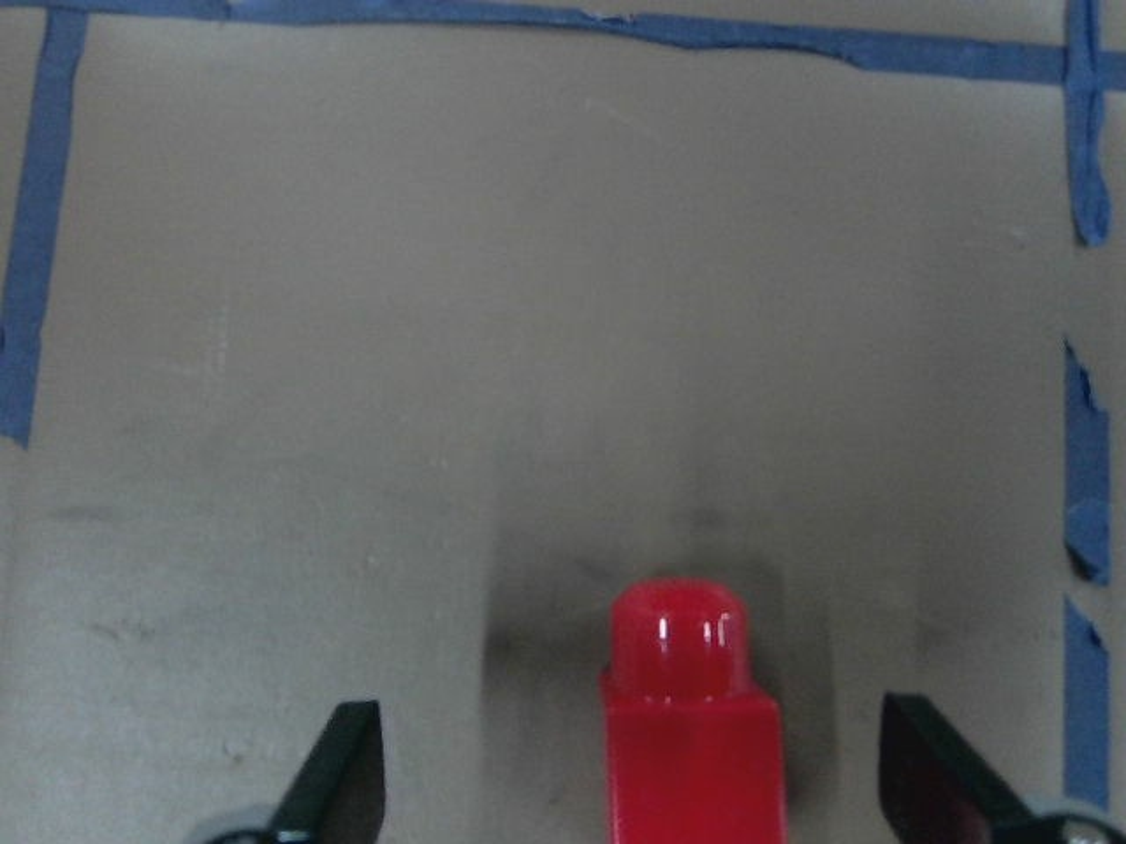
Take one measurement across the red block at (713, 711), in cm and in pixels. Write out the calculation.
Physical size ≈ 3.1 cm
Edge pixels: (607, 718), (776, 708)
Size in the image = sqrt((776 - 607)^2 + (718 - 708)^2) = 169 px
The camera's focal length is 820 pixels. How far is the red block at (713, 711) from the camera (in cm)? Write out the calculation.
Depth = focal length * physical size / size in the image = 820 * 3.1 / 169 = 15.0 cm
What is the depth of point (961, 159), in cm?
19.0
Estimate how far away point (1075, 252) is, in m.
0.189
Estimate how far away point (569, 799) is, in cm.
17.6
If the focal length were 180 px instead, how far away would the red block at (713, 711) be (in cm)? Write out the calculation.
Depth = focal length * physical size / size in the image = 180 * 3.1 / 169 = 3.3 cm
